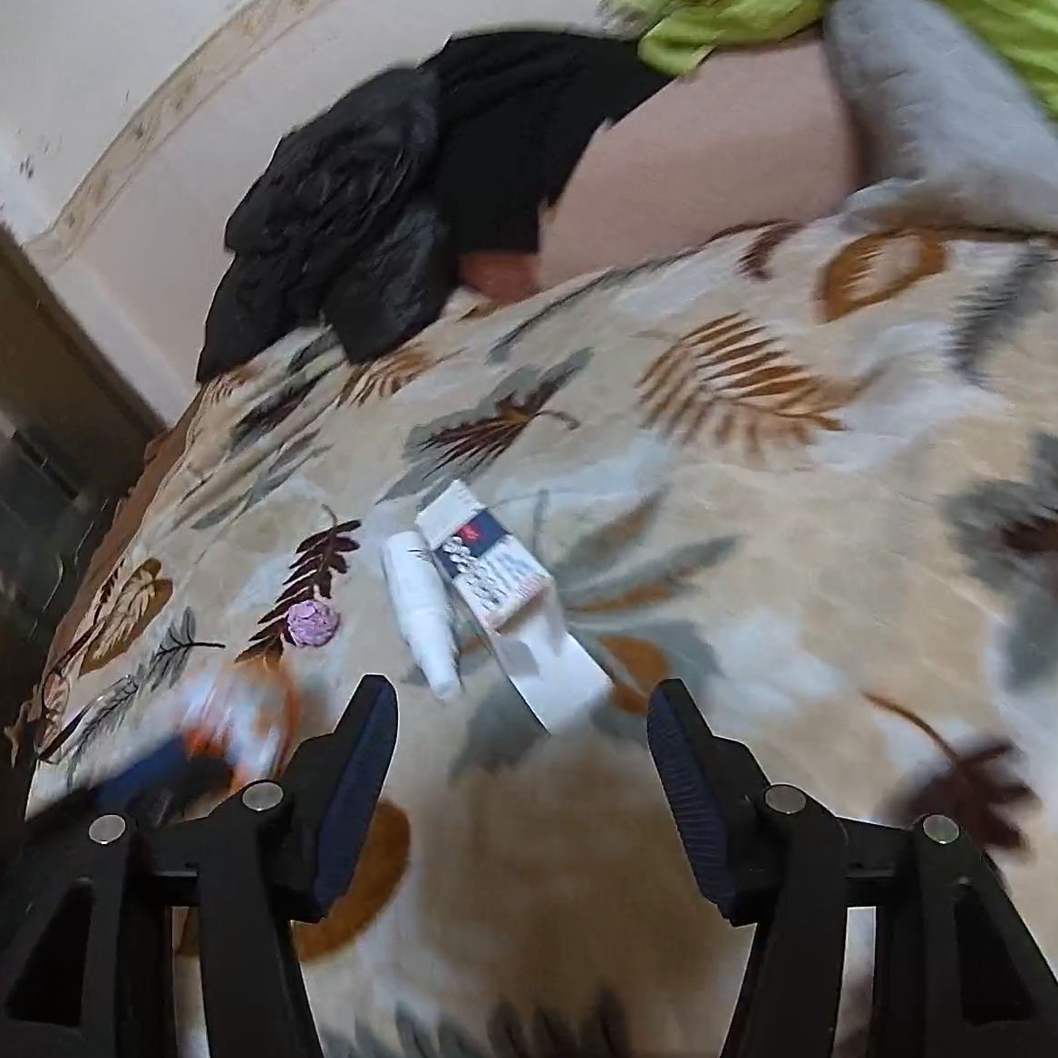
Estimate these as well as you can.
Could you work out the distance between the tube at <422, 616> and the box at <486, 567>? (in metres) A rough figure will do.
0.05 metres.
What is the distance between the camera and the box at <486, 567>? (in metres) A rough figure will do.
0.25 metres.
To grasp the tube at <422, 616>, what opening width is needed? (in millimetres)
28 millimetres.
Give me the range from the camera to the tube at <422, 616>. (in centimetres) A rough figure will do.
27 centimetres.
